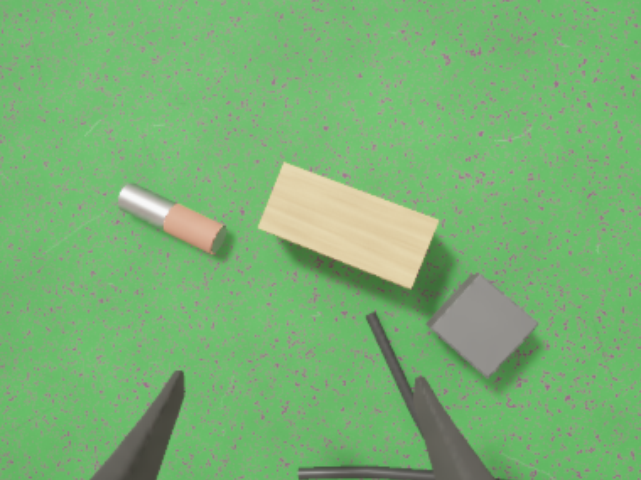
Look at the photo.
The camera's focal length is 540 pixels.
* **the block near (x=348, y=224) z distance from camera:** 210 mm
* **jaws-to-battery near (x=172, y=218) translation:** left: 58 mm, up: 17 mm, forward: 112 mm
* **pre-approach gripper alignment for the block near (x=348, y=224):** right: 18 mm, up: 22 mm
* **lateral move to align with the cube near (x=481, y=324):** right: 68 mm
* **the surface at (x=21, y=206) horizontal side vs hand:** left
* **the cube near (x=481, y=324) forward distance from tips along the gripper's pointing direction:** 64 mm
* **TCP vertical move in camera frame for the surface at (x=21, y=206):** up
